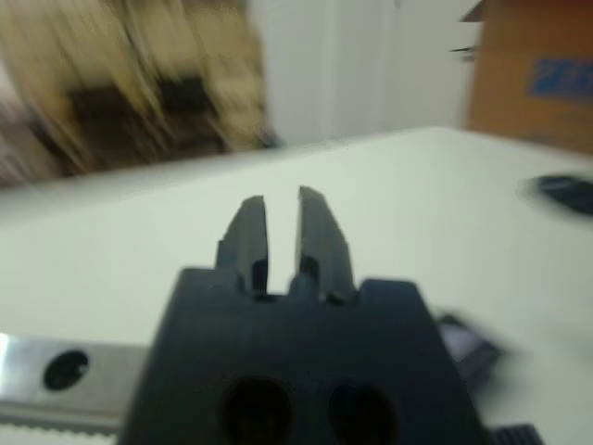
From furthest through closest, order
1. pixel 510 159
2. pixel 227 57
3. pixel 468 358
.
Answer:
pixel 227 57 > pixel 510 159 > pixel 468 358

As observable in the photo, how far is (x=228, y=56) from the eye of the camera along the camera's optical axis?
2.215 m

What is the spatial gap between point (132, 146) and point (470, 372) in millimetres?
2386

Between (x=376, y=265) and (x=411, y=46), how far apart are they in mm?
2272

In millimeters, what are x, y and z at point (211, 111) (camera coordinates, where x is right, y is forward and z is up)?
(-563, 2250, 924)

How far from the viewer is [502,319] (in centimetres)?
23.5

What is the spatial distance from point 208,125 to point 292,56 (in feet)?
2.859

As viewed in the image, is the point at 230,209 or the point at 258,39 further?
the point at 258,39

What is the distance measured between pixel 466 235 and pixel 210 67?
7.893 feet

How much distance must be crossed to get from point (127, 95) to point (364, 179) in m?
2.308

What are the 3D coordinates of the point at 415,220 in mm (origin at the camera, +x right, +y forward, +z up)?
(190, 384, 5)

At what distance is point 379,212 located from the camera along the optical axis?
1.331 feet

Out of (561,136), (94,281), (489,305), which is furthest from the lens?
(561,136)

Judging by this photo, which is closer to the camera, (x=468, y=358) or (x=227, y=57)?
(x=468, y=358)

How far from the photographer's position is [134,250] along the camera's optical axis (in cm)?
35.7

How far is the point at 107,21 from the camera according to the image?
6.271ft

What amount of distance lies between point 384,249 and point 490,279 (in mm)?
106

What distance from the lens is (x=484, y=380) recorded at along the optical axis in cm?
18.1

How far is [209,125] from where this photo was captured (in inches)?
89.13

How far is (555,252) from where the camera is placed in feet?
1.004

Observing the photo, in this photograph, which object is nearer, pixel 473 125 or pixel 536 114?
pixel 536 114

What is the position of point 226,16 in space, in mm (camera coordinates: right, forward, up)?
(-413, 2099, 1602)

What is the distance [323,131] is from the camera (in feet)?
8.092
